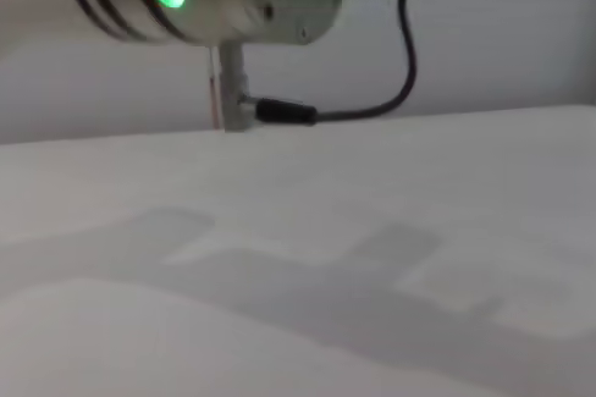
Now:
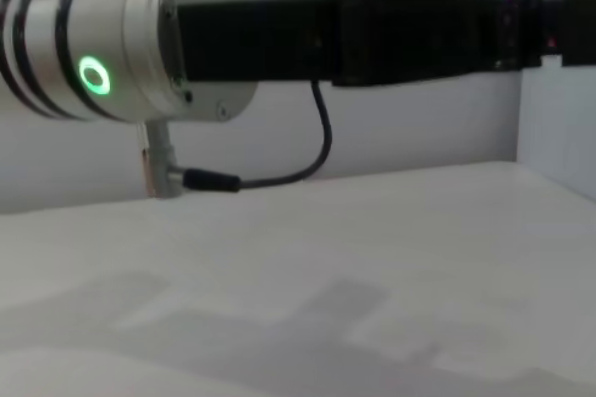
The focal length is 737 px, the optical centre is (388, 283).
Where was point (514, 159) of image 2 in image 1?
[595, 102]
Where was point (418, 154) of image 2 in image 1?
[491, 93]
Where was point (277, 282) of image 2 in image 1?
[350, 223]
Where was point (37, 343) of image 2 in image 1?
[107, 274]
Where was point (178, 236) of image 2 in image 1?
[245, 169]
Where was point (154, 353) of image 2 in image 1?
[228, 291]
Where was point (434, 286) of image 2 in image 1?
[515, 234]
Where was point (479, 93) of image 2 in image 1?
[561, 29]
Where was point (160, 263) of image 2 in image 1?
[228, 196]
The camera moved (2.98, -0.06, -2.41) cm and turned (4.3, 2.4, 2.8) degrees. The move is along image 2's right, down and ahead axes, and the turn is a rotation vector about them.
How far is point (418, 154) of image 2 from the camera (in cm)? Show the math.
Match in image 1: (491, 93)
Lens distortion: small
With the camera's turn undone = (491, 93) rotated by (-4.3, -2.4, -2.8) degrees = (450, 148)
Shift in x = 450 - 418 = 32 px
Pixels from centre = 450 - 388 = 62 px
Depth = (focal length * move right - pixels from centre * move ahead) / shift = (737 * 2.98 - 62 * (-2.41)) / 32 = (2196.26 - (-149.42)) / 32 = 2345.68 / 32 = 73.3 cm
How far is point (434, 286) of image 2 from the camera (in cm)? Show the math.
Match in image 1: (515, 234)
Lens distortion: small
With the camera's turn undone = (515, 234) rotated by (-4.3, -2.4, -2.8) degrees = (482, 284)
Shift in x = 482 - 434 = 48 px
Pixels from centre = 482 - 388 = 94 px
Depth = (focal length * move right - pixels from centre * move ahead) / shift = (737 * 2.98 - 94 * (-2.41)) / 48 = (2196.26 - (-226.54)) / 48 = 2422.8 / 48 = 50.5 cm
